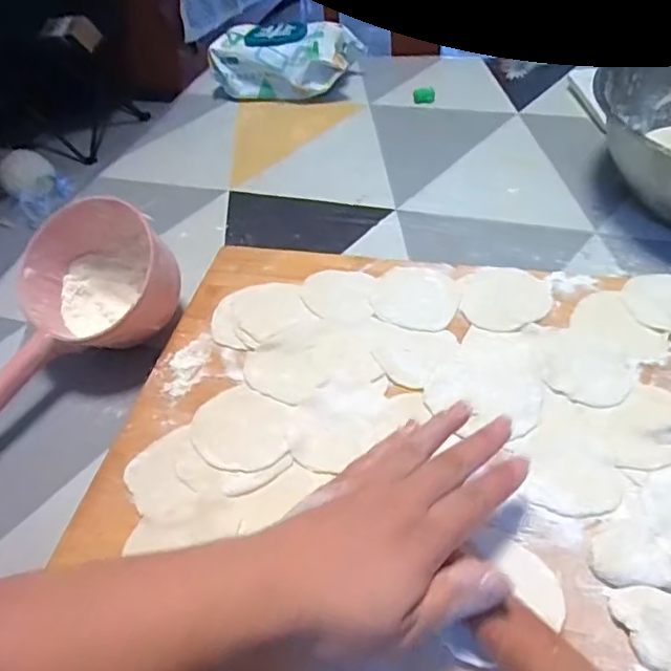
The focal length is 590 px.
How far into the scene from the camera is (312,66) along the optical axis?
29.10 inches

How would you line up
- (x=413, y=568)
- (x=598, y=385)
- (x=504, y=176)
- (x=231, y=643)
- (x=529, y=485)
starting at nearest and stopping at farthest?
(x=231, y=643), (x=413, y=568), (x=529, y=485), (x=598, y=385), (x=504, y=176)

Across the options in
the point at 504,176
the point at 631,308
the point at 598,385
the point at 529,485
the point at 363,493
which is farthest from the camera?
the point at 504,176

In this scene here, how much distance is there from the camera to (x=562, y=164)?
2.031 ft

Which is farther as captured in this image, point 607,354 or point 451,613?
point 607,354

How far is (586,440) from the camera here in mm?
369

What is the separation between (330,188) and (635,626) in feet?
1.531

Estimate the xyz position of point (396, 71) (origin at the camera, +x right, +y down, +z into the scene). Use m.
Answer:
(0.085, -0.365, 0.814)

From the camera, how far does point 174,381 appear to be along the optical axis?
440 millimetres

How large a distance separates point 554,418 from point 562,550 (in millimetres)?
86

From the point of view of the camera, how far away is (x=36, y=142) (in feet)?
6.787

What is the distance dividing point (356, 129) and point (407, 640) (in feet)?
1.933

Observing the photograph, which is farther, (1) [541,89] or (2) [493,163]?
(1) [541,89]

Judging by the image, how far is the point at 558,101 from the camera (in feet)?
2.340

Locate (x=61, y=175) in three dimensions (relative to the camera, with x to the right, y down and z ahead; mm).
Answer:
(-881, -514, 1890)

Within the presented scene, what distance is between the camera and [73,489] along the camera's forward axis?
41.8 centimetres

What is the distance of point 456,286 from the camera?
475mm

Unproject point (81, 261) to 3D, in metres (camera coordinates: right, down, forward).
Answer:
(-0.215, -0.062, 0.497)

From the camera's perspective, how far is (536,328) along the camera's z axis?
43.4 centimetres

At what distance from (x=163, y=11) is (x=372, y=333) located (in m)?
2.077

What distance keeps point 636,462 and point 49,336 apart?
1.346 feet

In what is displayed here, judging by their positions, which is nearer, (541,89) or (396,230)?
(396,230)

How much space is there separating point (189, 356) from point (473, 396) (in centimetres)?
21.6
